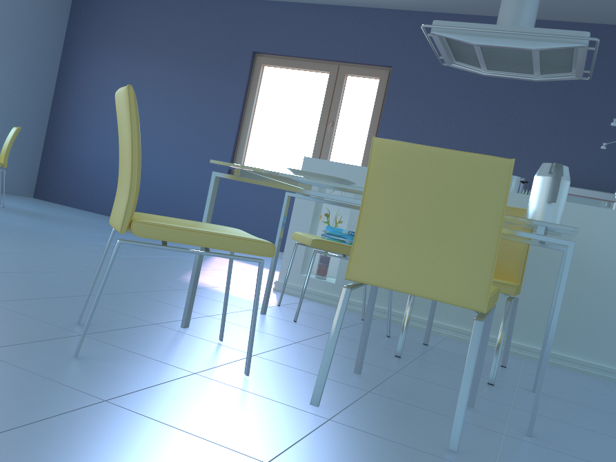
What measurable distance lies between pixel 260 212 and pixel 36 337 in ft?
14.6

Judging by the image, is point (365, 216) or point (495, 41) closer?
point (365, 216)

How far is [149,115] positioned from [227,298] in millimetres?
5046

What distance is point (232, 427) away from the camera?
1.29 meters

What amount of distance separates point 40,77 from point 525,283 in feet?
19.6

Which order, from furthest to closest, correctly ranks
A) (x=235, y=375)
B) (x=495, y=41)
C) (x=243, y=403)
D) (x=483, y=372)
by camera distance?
1. (x=495, y=41)
2. (x=483, y=372)
3. (x=235, y=375)
4. (x=243, y=403)

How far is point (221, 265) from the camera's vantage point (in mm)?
4266

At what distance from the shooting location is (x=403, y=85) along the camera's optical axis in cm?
560

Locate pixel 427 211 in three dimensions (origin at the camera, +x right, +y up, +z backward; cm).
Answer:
(29, 5, -149)

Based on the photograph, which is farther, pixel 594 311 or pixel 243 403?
pixel 594 311

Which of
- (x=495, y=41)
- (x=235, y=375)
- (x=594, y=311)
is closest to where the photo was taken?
(x=235, y=375)

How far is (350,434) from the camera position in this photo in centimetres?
141

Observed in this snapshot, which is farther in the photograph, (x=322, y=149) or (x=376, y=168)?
(x=322, y=149)

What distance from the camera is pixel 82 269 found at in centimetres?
290

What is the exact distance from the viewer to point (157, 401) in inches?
53.4

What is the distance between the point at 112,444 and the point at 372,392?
0.90 m

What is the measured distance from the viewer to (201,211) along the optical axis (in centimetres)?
631

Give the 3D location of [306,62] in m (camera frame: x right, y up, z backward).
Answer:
(-0.01, 1.66, -6.01)

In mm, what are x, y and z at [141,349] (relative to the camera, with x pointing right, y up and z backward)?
(-475, -338, -1748)

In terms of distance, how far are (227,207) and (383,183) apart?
479 cm

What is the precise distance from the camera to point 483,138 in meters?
5.31

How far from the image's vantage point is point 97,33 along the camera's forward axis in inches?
273

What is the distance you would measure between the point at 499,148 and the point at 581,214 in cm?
238
